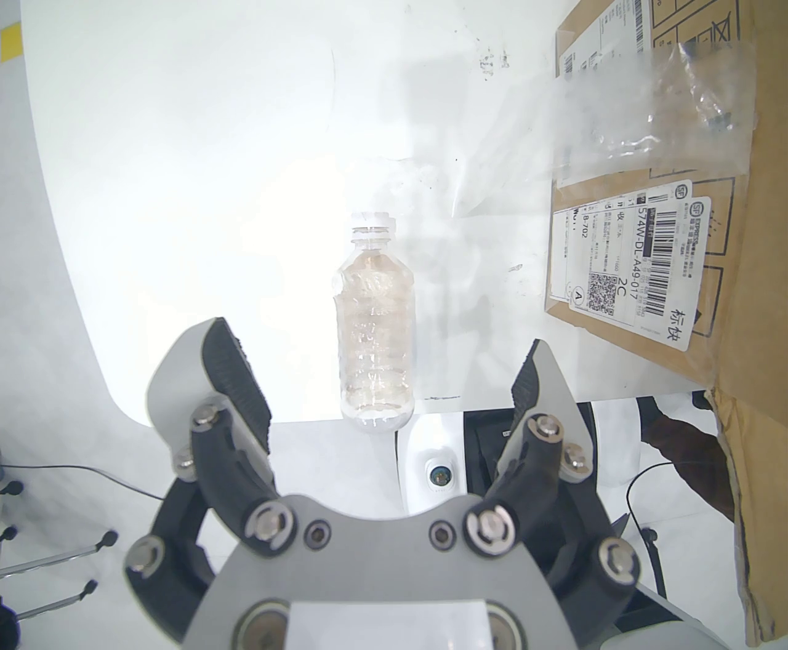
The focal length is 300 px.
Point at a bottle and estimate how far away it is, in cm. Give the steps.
Location: (373, 285)
Opposite edges: (371, 212), (378, 432)
Apparent span = sqrt((378 - 371)**2 + (432 - 212)**2) = 220 px
Real span ~ 18.1 cm
Depth = focal length * real span / apparent span = 300 * 18.1 / 220 = 24.7 cm
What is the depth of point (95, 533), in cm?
111.0
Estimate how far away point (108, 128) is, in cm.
23.3
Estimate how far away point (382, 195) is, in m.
0.25
